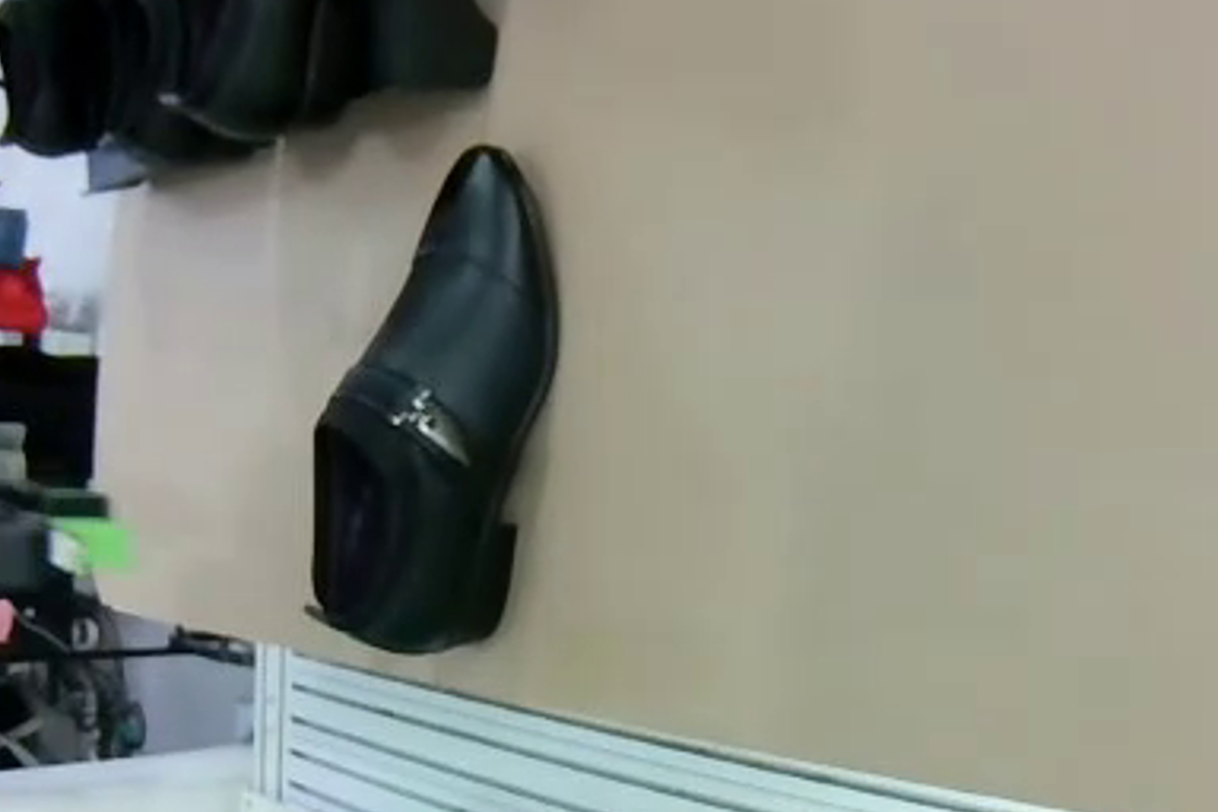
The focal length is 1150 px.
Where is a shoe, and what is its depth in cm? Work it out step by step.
Position in the image: (423, 429)
Edges: (345, 379), (534, 418)
Size in pixels = √((534 - 345)² + (418 - 379)²) = 193 px
Real size ≈ 10.1 cm
Distance = focal length × real size / size in pixels = 1150 × 10.1 / 193 = 60.2 cm
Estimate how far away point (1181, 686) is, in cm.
41.4
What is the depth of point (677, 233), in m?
0.546
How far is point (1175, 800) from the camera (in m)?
0.417
